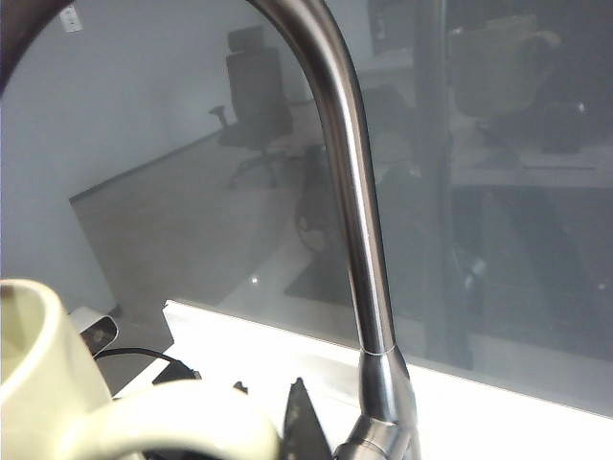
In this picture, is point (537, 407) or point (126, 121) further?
point (126, 121)

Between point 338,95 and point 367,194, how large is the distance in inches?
2.27

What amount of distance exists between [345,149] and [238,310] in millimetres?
312

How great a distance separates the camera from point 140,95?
416mm

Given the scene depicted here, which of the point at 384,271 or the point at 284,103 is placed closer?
the point at 384,271

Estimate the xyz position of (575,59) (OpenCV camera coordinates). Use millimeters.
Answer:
(140, -90, 233)

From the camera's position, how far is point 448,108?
277 mm

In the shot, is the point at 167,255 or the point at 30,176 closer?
the point at 167,255

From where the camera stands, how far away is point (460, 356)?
0.366 meters

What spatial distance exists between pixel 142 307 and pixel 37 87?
30.3 centimetres

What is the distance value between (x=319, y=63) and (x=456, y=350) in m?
0.266

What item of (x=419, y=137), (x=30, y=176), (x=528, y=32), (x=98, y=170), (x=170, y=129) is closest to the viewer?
(x=528, y=32)

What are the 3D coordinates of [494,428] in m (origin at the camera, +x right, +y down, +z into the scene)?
(0.148, 0.162, 0.355)

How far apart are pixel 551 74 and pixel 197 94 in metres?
0.271

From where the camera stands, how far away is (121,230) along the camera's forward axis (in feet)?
1.763

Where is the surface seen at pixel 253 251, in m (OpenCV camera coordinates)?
(-0.059, 0.023, 0.435)

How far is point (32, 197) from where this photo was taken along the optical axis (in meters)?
0.598

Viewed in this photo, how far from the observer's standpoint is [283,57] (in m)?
0.319

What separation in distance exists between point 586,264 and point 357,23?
0.697ft

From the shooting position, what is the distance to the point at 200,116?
0.389m

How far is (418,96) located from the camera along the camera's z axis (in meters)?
0.283

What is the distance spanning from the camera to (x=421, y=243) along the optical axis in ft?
1.093

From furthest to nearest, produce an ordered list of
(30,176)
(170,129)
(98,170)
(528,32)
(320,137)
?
(30,176) → (98,170) → (170,129) → (320,137) → (528,32)
